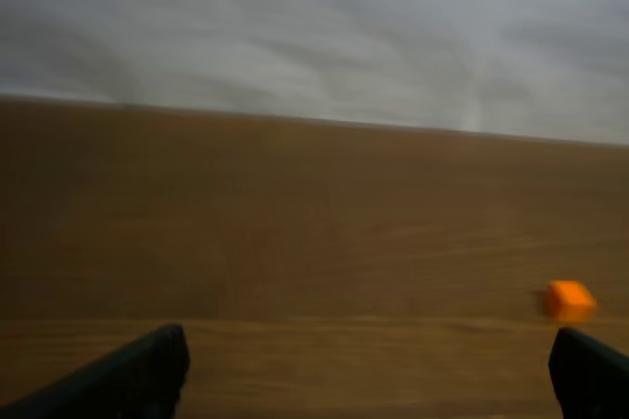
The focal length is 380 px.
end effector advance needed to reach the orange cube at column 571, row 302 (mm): 197
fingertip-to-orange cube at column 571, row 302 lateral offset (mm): 167 right
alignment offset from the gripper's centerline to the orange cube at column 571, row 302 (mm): 167 right, 143 down
